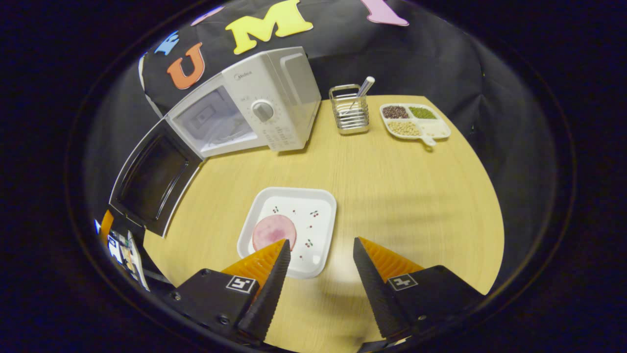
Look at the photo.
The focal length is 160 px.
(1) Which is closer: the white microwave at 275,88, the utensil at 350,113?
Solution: The white microwave
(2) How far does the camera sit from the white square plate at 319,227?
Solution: 0.231 m
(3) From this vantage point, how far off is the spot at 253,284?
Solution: 0.063 m
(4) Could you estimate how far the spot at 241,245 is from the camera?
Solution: 0.228 m
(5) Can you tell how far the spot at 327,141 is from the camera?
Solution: 0.360 m
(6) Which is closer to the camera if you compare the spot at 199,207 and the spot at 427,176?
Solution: The spot at 427,176
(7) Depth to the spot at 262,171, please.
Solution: 0.347 m
